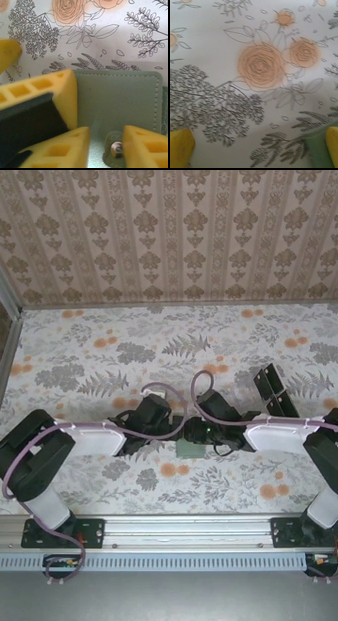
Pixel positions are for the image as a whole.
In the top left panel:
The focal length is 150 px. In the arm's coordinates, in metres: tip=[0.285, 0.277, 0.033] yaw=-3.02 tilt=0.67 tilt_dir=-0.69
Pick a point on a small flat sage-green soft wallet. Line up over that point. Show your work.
Small flat sage-green soft wallet: pixel (116, 99)
Where the gripper would land: (110, 131)
Error right in the picture ~ 0.005 m
Error up in the picture ~ 0.021 m
Picture right, in the arm's axes = (cos(yaw), sin(yaw)) = (cos(-3.02), sin(-3.02)) = (-0.993, -0.121)
Picture up, in the arm's axes = (-sin(yaw), cos(yaw)) = (0.121, -0.993)
Move = error right * picture right + error up * picture up = 0.005 * (-0.993, -0.121) + 0.021 * (0.121, -0.993) = (-0.002, -0.021) m
Goal = tip + move = (0.285, 0.277) + (-0.002, -0.021) = (0.283, 0.256) m
Length of the move = sqrt((-0.002)**2 + (-0.021)**2) = 0.021 m
Lined up before moving (within 0.02 m)? 0.021 >= 0.02, so no
